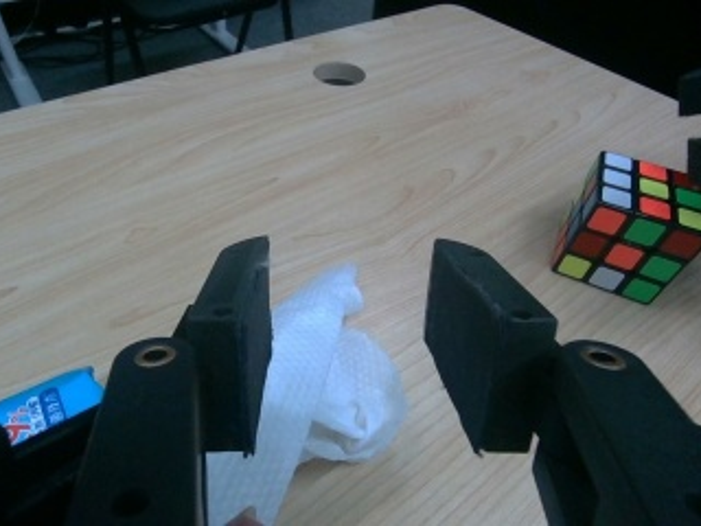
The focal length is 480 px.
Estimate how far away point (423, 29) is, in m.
0.530
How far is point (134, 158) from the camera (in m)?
0.348
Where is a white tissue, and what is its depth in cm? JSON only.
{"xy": [334, 404], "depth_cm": 19.3}
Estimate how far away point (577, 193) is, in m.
0.341
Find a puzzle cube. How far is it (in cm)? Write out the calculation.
Position in the image: (636, 226)
Edge pixels: (614, 293), (659, 167)
Apparent size = sqrt((659 - 614)^2 + (293 - 167)^2) = 134 px
Real size: about 7.5 cm
Distance from the camera = focal length * real size / apparent size = 480 * 7.5 / 134 = 26.9 cm
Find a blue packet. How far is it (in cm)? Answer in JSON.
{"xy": [66, 395], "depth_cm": 15.6}
